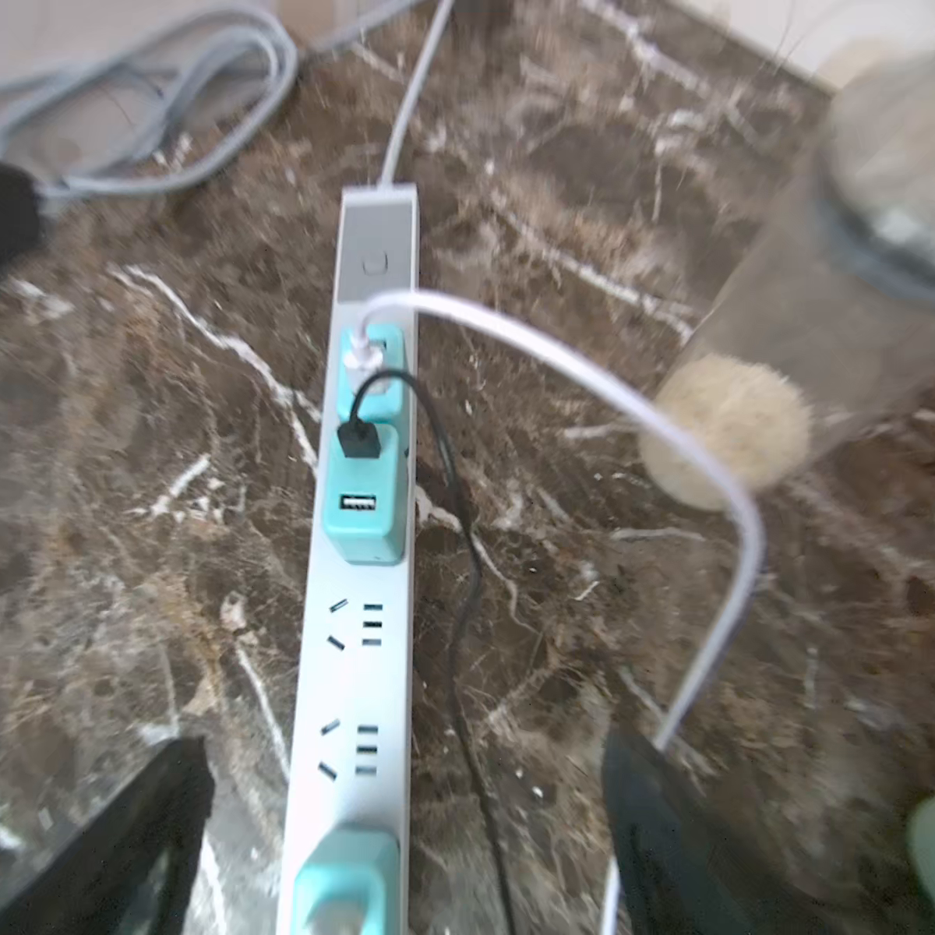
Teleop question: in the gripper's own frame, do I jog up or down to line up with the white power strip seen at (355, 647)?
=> down
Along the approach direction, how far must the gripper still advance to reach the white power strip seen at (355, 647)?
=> ~9.2 cm
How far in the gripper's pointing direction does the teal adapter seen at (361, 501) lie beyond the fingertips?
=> ~9.2 cm
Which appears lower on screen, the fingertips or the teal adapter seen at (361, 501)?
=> the fingertips
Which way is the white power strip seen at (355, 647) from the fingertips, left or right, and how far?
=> left: 2.0 cm
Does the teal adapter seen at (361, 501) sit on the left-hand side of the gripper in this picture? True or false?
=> true
